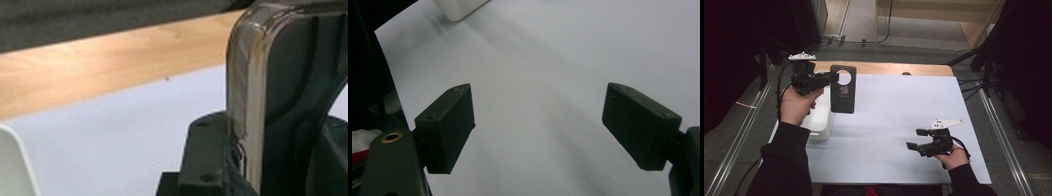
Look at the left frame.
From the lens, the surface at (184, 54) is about 0.520m away.
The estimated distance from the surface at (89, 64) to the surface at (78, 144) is 0.125m.
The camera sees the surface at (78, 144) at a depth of 0.386m.
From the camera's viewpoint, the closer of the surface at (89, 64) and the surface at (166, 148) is the surface at (166, 148).
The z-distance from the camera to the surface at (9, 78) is 0.452m.
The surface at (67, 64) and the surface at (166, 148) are 0.157m apart.
